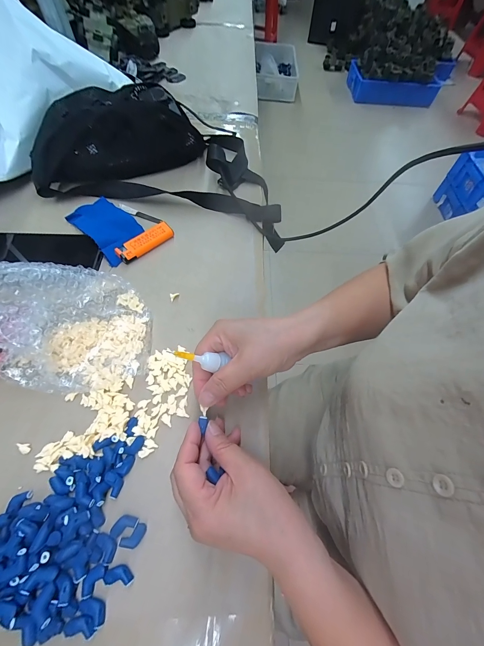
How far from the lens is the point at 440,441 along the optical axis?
0.176 metres

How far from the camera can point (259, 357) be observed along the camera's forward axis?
0.770ft

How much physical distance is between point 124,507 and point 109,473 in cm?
3.1

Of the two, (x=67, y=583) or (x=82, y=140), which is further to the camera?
(x=82, y=140)

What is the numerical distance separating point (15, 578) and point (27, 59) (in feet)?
2.034

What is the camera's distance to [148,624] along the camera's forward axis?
0.669ft

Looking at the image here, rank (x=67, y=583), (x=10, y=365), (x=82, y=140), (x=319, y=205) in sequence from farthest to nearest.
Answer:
(x=319, y=205) → (x=82, y=140) → (x=10, y=365) → (x=67, y=583)

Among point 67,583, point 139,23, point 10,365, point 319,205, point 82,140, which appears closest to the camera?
point 67,583

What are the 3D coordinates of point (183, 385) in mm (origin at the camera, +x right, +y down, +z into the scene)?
(-61, 65, 287)

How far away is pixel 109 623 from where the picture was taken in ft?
0.658

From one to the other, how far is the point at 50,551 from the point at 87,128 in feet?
1.630

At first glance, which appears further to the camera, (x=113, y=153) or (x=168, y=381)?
(x=113, y=153)

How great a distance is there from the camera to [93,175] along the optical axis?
1.422 ft

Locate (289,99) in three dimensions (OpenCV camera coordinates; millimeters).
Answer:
(392, -1857, 2280)

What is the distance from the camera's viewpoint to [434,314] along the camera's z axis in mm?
210

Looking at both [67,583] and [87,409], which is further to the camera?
[87,409]

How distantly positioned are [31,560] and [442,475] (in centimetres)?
29.5

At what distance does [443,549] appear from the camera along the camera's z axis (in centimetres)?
16.0

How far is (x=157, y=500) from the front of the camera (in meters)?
0.243

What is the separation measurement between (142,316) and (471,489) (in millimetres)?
314

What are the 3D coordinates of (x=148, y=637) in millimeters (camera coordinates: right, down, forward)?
(-68, 230, 201)

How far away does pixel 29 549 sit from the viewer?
206 mm

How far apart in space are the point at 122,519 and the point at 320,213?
196.9cm
